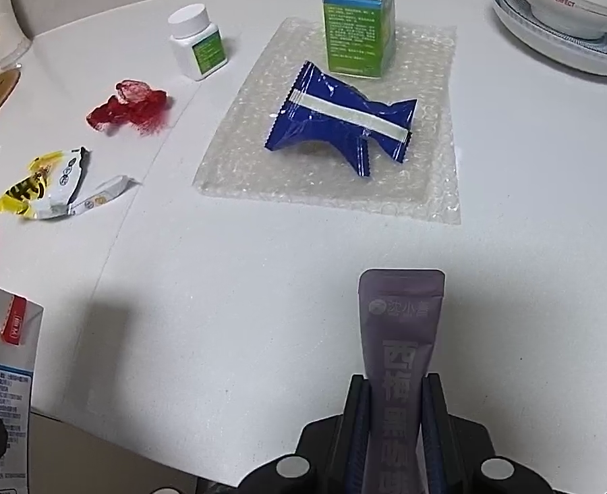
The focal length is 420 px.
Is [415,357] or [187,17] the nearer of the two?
[415,357]

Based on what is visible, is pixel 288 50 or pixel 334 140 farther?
pixel 288 50

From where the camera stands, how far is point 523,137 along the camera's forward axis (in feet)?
0.90

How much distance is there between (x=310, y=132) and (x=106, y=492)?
25.47 inches

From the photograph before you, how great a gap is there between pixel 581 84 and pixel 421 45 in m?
0.16

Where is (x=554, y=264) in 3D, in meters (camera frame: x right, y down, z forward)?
(0.151, 0.008, 0.220)

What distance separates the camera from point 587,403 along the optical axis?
0.17 m

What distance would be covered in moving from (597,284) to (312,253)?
17.9 centimetres

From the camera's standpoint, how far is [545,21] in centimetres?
31.8

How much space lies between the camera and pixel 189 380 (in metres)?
0.23

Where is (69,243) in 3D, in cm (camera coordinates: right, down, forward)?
(-19.3, -0.8, 30.3)

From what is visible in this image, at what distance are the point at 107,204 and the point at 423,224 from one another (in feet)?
0.81

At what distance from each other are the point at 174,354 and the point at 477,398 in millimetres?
175

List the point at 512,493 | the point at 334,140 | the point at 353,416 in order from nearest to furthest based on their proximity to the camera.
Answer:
the point at 512,493 < the point at 353,416 < the point at 334,140

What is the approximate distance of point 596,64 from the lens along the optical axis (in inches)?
10.91

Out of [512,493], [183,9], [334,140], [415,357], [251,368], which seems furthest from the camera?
[183,9]

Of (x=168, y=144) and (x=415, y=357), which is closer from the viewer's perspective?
(x=415, y=357)

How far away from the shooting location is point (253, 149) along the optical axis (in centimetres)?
30.6

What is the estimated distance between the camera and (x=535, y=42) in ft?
1.00

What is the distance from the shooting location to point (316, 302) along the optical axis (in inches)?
9.31

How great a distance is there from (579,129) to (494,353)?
0.21 m

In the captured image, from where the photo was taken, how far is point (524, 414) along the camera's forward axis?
7.12 inches

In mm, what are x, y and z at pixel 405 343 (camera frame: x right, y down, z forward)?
(30, 29, 120)
